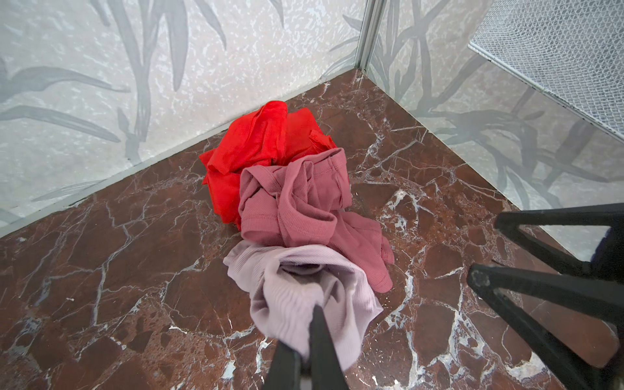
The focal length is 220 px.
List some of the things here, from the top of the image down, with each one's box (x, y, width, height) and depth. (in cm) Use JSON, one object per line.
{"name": "red cloth", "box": [199, 101, 137, 129], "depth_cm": 34.3}
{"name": "dusty rose cloth", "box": [239, 148, 155, 144], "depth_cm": 25.2}

